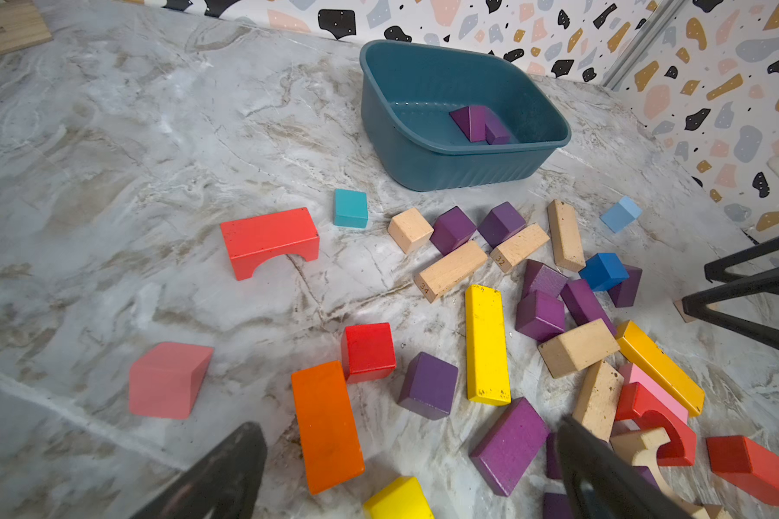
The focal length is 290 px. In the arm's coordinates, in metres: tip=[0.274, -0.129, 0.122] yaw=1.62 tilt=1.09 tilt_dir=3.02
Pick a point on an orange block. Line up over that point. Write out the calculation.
Orange block: at (333, 456)
Spot straight below the gripper: (367, 449)
Error right in the image ≈ -0.017 m
Error up in the image ≈ -0.003 m
Image right, in the arm's axes = (cos(yaw), sin(yaw)) = (cos(1.62), sin(1.62)) = (-0.049, 0.999)
Image up, in the arm's axes = (-sin(yaw), cos(yaw)) = (-0.999, -0.049)
Move = error right × image right + error up × image up = -0.017 × (-0.049, 0.999) + (-0.003) × (-0.999, -0.049) = (0.004, -0.017) m
New position = tip + move = (0.274, -0.129) + (0.004, -0.017) = (0.278, -0.146) m
Distance to move = √(0.004² + (-0.017)²) = 0.017 m
Lined up before moving (within 0.02 m)? 0.017 < 0.02, so yes
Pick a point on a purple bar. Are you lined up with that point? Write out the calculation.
Purple bar: at (503, 455)
Spot straight below the gripper: (367, 449)
Error right in the image ≈ 0.094 m
Error up in the image ≈ -0.001 m
Image right, in the arm's axes = (cos(yaw), sin(yaw)) = (cos(1.62), sin(1.62)) = (-0.049, 0.999)
Image up, in the arm's axes = (-sin(yaw), cos(yaw)) = (-0.999, -0.049)
Move = error right × image right + error up × image up = 0.094 × (-0.049, 0.999) + (-0.001) × (-0.999, -0.049) = (-0.004, 0.094) m
New position = tip + move = (0.274, -0.129) + (-0.004, 0.094) = (0.270, -0.035) m
Distance to move = √((-0.004)² + 0.094²) = 0.094 m
Lined up (within 0.02 m)? 0.094 ≥ 0.02, so no
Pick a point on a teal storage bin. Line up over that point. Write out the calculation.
Teal storage bin: at (422, 81)
Spot straight below the gripper: (367, 449)
Error right in the image ≈ 0.037 m
Error up in the image ≈ 0.375 m
Image right, in the arm's axes = (cos(yaw), sin(yaw)) = (cos(1.62), sin(1.62)) = (-0.049, 0.999)
Image up, in the arm's axes = (-sin(yaw), cos(yaw)) = (-0.999, -0.049)
Move = error right × image right + error up × image up = 0.037 × (-0.049, 0.999) + 0.375 × (-0.999, -0.049) = (-0.376, 0.019) m
New position = tip + move = (0.274, -0.129) + (-0.376, 0.019) = (-0.102, -0.110) m
Distance to move = √((-0.376)² + 0.019²) = 0.376 m
Lined up before moving (within 0.02 m)? 0.376 ≥ 0.02, so no
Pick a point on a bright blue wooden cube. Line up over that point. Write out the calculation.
Bright blue wooden cube: at (350, 200)
Spot straight below the gripper: (367, 449)
Error right in the image ≈ -0.027 m
Error up in the image ≈ 0.175 m
Image right, in the arm's axes = (cos(yaw), sin(yaw)) = (cos(1.62), sin(1.62)) = (-0.049, 0.999)
Image up, in the arm's axes = (-sin(yaw), cos(yaw)) = (-0.999, -0.049)
Move = error right × image right + error up × image up = -0.027 × (-0.049, 0.999) + 0.175 × (-0.999, -0.049) = (-0.174, -0.036) m
New position = tip + move = (0.274, -0.129) + (-0.174, -0.036) = (0.100, -0.165) m
Distance to move = √((-0.174)² + (-0.036)²) = 0.178 m
Lined up before moving (within 0.02 m)? 0.178 ≥ 0.02, so no
